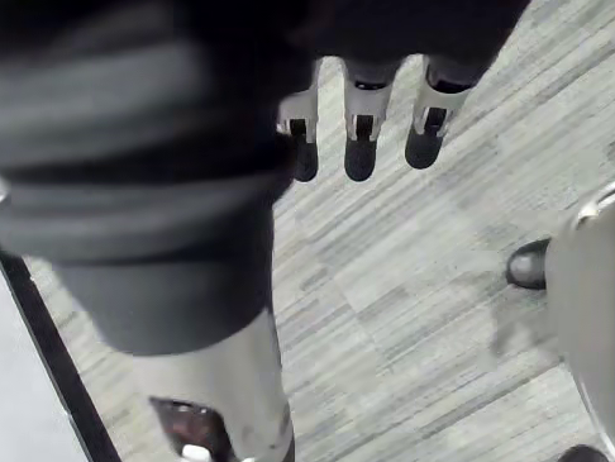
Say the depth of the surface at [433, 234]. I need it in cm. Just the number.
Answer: 58.1
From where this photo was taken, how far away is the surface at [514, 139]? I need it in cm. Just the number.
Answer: 56.2
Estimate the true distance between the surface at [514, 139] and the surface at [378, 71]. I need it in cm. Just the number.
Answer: 52.7
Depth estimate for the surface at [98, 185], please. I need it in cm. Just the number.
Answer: 4.7
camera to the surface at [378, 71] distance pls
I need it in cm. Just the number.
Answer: 12.4
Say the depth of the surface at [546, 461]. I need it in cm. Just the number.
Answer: 47.5
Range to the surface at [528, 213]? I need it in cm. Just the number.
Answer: 53.9
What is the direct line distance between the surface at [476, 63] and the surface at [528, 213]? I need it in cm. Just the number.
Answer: 51.9
